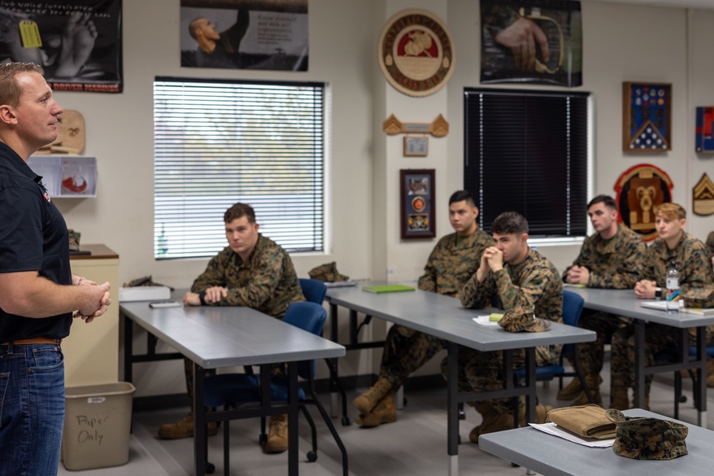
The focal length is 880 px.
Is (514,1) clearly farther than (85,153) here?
Yes

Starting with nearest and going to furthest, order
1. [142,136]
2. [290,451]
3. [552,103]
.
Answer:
[290,451] → [142,136] → [552,103]

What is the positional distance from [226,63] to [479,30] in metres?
1.93

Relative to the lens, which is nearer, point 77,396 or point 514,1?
point 77,396

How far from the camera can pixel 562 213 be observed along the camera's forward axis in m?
6.97

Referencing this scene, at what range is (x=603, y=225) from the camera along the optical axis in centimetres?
594

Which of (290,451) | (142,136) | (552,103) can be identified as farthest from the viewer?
(552,103)

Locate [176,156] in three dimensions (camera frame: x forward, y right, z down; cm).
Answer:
(580, -119, -54)

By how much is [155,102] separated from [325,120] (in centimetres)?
120

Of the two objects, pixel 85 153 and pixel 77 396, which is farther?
pixel 85 153

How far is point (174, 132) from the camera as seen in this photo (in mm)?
5787

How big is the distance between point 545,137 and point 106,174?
3356 mm

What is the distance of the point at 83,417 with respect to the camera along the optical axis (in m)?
4.47

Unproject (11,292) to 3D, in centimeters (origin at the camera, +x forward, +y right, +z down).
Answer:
(219, -86, 14)

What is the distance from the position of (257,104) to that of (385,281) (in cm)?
151

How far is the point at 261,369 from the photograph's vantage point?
12.9ft

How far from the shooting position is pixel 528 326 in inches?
163

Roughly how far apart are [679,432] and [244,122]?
4219mm

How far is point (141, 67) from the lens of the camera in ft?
18.3

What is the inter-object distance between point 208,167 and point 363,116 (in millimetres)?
1160

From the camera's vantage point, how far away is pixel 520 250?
16.0ft

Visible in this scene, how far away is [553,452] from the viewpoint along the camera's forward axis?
2351 mm

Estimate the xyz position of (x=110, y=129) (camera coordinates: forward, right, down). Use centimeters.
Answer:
(551, -155, -68)
